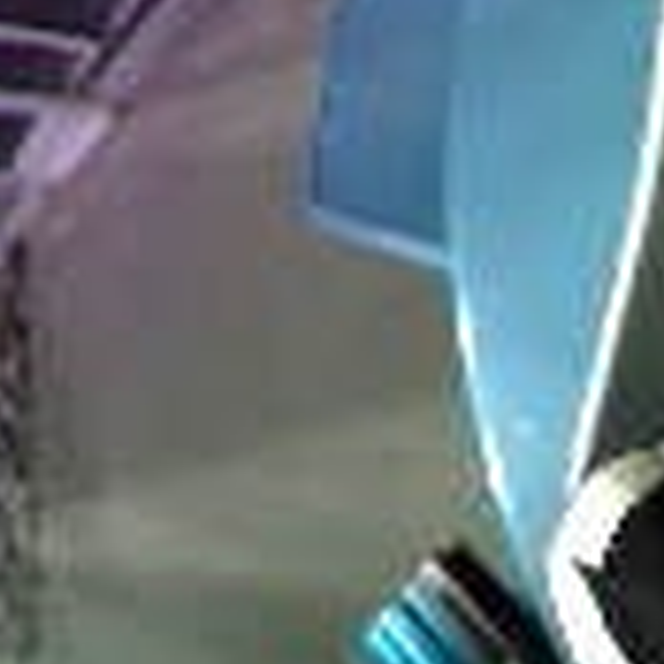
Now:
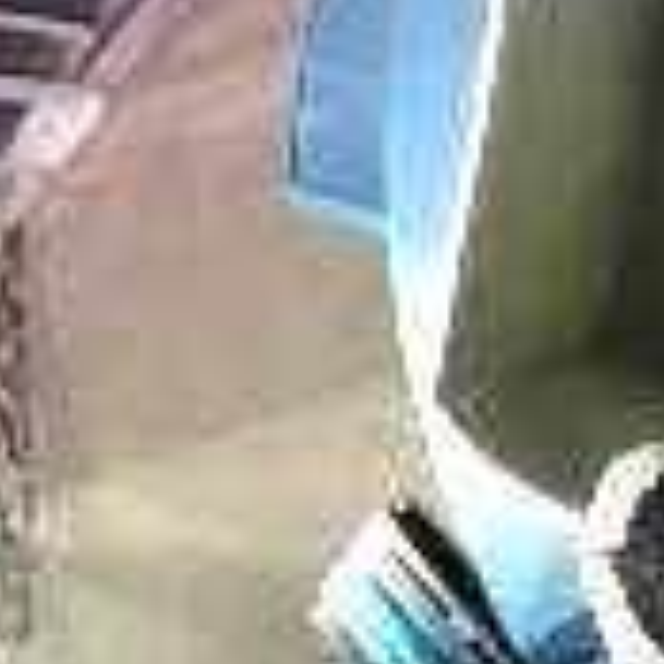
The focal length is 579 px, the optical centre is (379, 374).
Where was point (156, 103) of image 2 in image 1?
[162, 118]
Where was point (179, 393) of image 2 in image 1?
[189, 411]
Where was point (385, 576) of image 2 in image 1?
[433, 620]
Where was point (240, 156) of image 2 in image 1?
[252, 173]
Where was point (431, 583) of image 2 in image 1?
[484, 629]
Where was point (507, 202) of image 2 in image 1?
[657, 274]
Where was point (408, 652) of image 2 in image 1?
out of view
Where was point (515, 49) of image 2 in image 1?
out of view
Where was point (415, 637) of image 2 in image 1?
out of view
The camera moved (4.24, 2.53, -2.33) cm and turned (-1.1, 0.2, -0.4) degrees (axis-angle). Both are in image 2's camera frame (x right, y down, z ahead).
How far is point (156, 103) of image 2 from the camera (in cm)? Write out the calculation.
In image 1: (162, 118)
Lens distortion: too large to triangulate
Depth ≈ 209.3 cm
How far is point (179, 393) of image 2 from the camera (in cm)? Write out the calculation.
In image 1: (189, 411)
Lens distortion: too large to triangulate
Depth ≈ 216.9 cm
